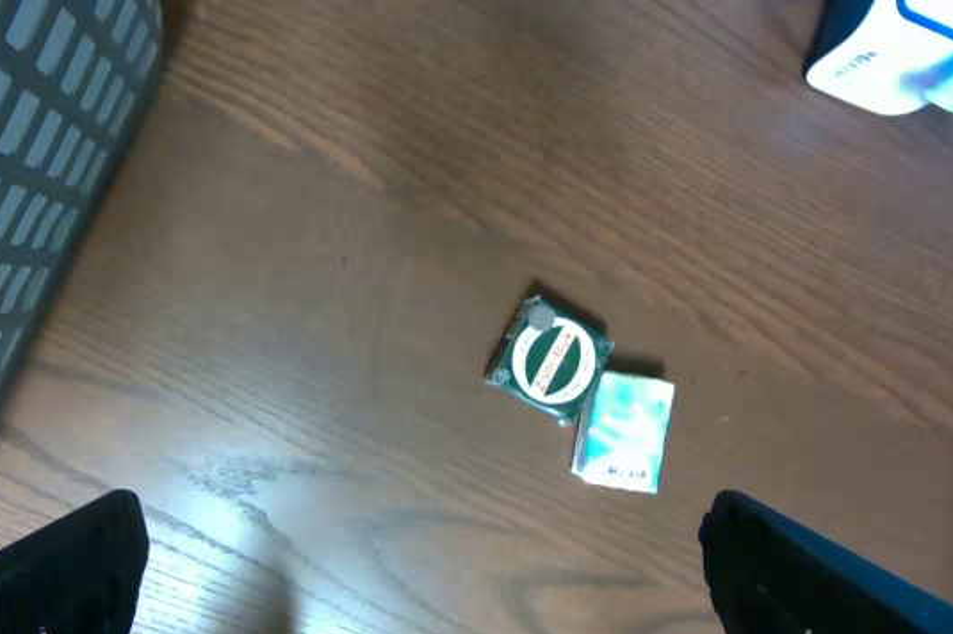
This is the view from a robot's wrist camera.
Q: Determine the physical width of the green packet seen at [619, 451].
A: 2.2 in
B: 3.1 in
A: A
